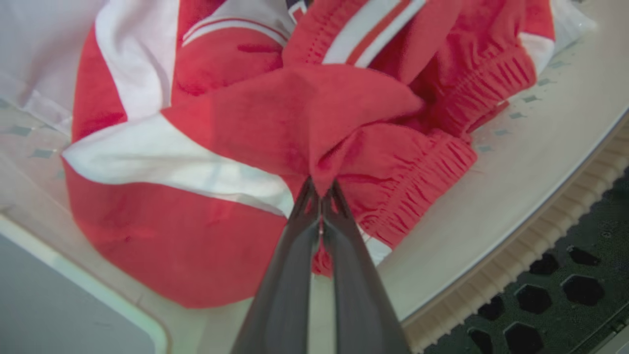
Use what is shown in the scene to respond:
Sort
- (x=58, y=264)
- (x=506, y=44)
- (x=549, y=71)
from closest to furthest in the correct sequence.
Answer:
(x=58, y=264) → (x=506, y=44) → (x=549, y=71)

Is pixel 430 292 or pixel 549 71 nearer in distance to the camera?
pixel 430 292

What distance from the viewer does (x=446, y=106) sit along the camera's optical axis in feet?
0.403

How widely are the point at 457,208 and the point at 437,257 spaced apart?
2.9cm

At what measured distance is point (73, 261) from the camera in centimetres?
8.5

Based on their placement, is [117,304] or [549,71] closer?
[117,304]

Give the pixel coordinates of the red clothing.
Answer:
(294, 113)

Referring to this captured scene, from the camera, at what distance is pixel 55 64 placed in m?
0.099

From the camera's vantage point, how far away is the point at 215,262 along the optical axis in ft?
0.385

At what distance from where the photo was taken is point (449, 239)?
0.368 ft

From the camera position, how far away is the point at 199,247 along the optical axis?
0.117m

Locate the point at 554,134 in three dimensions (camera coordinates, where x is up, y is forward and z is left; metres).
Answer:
(0.016, 0.109, -0.113)

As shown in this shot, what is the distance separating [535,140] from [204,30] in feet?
0.550

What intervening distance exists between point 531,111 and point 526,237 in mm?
75

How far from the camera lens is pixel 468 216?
0.114m

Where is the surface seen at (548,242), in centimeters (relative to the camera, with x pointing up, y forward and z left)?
(-2.8, 8.6, -8.8)

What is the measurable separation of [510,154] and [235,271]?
0.153 metres

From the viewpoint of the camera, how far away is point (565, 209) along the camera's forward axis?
8.9cm
